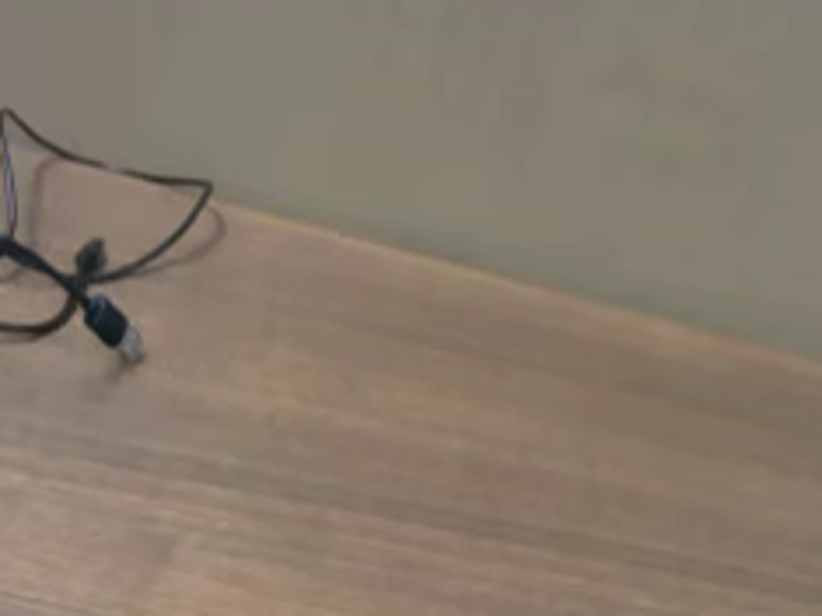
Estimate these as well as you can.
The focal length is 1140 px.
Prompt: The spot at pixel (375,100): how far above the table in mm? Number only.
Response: 70

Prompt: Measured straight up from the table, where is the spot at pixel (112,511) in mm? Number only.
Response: 0

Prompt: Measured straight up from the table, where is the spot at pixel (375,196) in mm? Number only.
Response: 19

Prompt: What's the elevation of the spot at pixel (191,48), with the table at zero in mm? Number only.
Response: 71

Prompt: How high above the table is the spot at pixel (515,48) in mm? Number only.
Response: 116

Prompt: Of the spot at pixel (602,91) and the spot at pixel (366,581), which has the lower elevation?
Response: spot at pixel (366,581)

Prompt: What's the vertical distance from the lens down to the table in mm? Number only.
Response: 246

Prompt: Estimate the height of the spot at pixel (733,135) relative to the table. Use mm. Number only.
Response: 104

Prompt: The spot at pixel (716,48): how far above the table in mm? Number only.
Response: 144

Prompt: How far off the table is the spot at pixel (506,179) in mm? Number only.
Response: 48

